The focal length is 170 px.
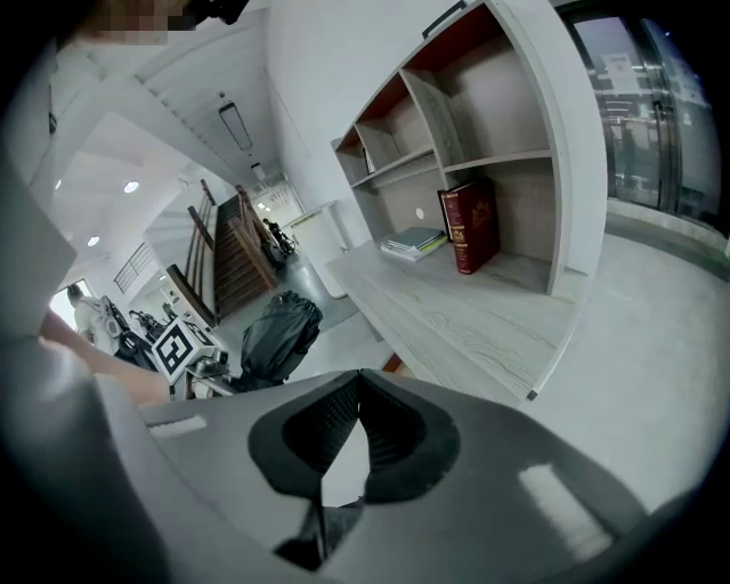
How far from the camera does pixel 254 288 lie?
2.637 m

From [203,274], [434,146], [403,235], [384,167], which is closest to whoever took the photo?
[434,146]

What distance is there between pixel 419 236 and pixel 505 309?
18.79 inches

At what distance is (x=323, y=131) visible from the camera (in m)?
0.983

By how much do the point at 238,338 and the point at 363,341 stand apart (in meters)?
1.540

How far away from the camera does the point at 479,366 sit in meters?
0.239

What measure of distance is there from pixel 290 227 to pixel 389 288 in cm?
102.1

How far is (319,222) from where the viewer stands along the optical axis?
4.083 ft

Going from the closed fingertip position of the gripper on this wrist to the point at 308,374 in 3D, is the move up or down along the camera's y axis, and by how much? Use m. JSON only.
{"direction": "down", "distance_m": 0.629}

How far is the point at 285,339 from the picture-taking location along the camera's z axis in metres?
0.211

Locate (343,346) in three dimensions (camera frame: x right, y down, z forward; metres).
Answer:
(-0.149, 0.436, 1.285)

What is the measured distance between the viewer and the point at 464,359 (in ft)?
0.861

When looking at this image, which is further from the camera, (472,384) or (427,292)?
(427,292)

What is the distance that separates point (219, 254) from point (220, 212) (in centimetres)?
188.4

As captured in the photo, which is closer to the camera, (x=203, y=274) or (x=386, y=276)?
(x=386, y=276)

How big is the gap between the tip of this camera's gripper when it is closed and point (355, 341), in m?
1.252

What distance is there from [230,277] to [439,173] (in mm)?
3657

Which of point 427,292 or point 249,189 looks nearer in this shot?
point 427,292

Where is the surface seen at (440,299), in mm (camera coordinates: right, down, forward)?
(195, 24, 408)

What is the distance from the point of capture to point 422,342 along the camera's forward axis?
33.3 centimetres

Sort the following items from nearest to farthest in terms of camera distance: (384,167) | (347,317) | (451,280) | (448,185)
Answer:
(448,185) → (451,280) → (384,167) → (347,317)

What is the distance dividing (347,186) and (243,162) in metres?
3.262

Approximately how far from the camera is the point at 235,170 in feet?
8.911

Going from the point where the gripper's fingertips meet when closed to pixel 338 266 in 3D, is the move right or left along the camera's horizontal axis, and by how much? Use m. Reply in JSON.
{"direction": "left", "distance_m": 0.129}

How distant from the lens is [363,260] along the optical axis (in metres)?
0.838

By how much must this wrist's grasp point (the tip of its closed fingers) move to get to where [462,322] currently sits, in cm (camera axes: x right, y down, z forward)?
(21.4, 1.5, 22.0)

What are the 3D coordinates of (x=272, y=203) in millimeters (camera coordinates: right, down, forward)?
(-2548, -2418, 4189)
